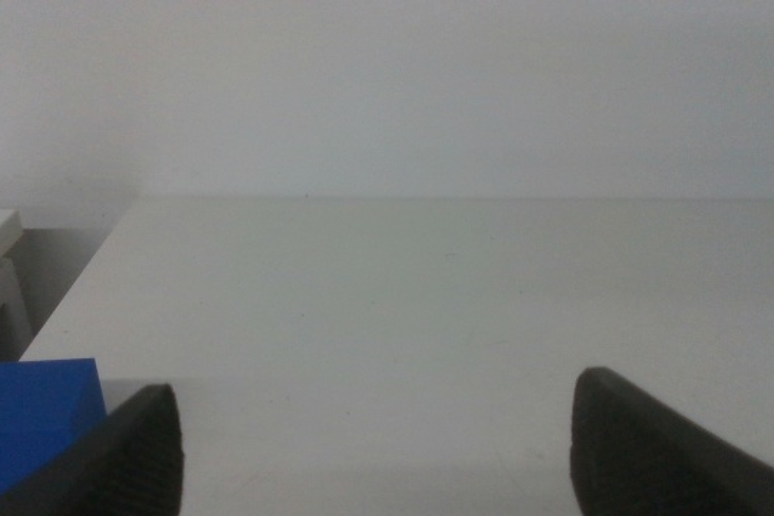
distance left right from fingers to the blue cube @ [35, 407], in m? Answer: 0.155 left
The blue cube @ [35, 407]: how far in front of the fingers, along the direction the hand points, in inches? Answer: 6.2
